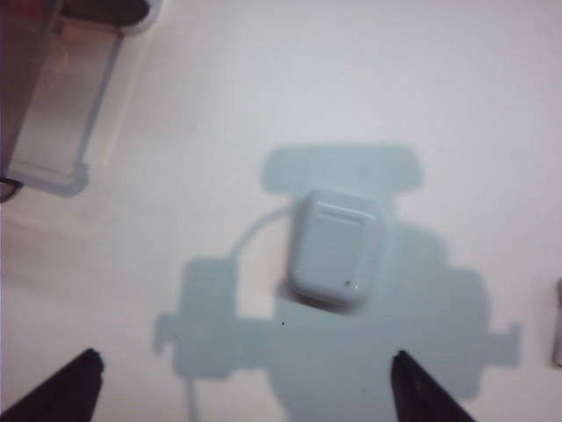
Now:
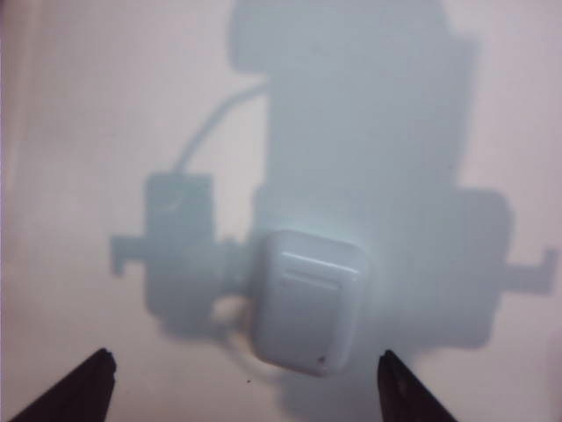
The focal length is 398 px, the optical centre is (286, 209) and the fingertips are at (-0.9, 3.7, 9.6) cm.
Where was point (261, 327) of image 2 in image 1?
[298, 258]
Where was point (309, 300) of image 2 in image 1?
[338, 234]
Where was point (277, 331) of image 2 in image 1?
[312, 258]
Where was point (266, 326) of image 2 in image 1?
[303, 257]
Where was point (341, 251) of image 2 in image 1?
[361, 207]
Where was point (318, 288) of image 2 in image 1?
[345, 225]
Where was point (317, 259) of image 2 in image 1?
[344, 205]
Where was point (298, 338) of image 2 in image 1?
[329, 265]
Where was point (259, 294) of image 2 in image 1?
[295, 239]
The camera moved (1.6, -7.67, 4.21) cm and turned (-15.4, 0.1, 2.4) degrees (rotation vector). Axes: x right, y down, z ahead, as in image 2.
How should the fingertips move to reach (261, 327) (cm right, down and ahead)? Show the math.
In image 1: (298, 258)
Lens distortion: small
Corrected for the turn = (298, 258) rotated by (15.4, -0.1, -2.4) degrees = (297, 150)
Parallax in y = 150 - 327 = -177 px
Pixels from centre = 150 - 209 = -59 px
Depth = (focal length * move down - pixels from centre * move ahead) / parallax = (398 * (-7.67) - (-59) * 4.21) / (-177) = (-3052.66 - (-248.39)) / (-177) = -2804.27 / (-177) = 15.8 cm
Right of the camera = (x - centre x) * depth / focal length = (261 - 286) * 15.8 / 398 = -1.0 cm
Down from the camera = (y - centre y) * depth / focal length = (327 - 209) * 15.8 / 398 = 4.7 cm
Offset = (right, down, depth) - fingertips = (-1.0, 4.7, 15.8) - (-0.9, 3.7, 9.6) = (-0.1, 1.0, 6.2) cm
Between the fingers? no
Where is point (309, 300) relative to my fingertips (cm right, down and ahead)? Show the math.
In image 1: (338, 234)
Lens distortion: small
Corrected for the turn = (338, 234) rotated by (15.4, -0.1, -2.4) degrees = (337, 124)
Parallax in y = 124 - 300 = -176 px
Pixels from centre = 124 - 209 = -85 px
Depth = (focal length * move down - pixels from centre * move ahead) / parallax = (398 * (-7.67) - (-85) * 4.21) / (-176) = (-3052.66 - (-357.85)) / (-176) = -2694.81 / (-176) = 15.3 cm
Right of the camera = (x - centre x) * depth / focal length = (309 - 286) * 15.3 / 398 = 0.9 cm
Down from the camera = (y - centre y) * depth / focal length = (300 - 209) * 15.3 / 398 = 3.5 cm
Offset = (right, down, depth) - fingertips = (0.9, 3.5, 15.3) - (-0.9, 3.7, 9.6) = (1.8, -0.2, 5.7) cm
Between the fingers? no
